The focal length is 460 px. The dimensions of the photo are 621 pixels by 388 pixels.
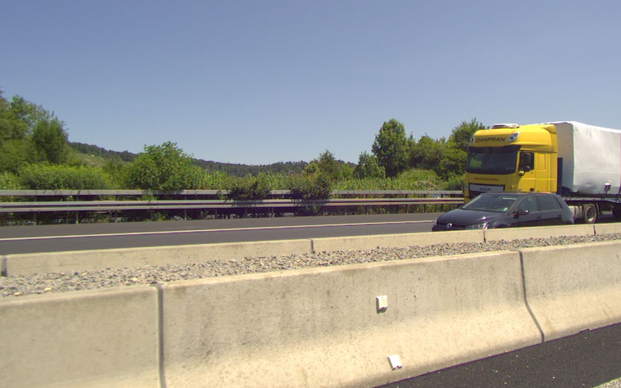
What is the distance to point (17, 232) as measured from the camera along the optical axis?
1236 cm

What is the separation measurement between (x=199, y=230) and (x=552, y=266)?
1034cm

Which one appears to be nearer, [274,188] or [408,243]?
[408,243]

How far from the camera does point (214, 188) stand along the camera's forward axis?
19.2m

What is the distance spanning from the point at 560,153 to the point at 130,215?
1739 centimetres

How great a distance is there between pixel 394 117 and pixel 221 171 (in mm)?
50049

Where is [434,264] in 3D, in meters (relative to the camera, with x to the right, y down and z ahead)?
(1.07, 0.58, 4.01)

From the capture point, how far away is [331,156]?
62.6 m

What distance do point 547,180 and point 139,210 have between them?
53.3 feet

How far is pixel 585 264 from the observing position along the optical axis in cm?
522

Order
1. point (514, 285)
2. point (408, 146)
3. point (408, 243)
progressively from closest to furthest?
point (514, 285), point (408, 243), point (408, 146)

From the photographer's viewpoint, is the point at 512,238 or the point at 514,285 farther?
the point at 512,238

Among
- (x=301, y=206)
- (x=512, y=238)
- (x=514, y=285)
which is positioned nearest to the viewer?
(x=514, y=285)

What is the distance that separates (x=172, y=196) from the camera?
59.3ft

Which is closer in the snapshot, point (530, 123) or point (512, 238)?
point (512, 238)

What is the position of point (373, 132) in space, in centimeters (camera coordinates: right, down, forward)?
(932, -886, 6825)

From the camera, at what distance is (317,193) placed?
21.7 m

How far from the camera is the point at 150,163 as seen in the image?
1783 cm

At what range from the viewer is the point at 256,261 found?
5.13 metres

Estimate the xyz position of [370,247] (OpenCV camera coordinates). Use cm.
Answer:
(84, 71, 646)

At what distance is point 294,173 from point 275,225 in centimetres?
683

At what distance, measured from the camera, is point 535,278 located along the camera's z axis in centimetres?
469

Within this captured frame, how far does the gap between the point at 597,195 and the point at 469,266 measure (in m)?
19.3
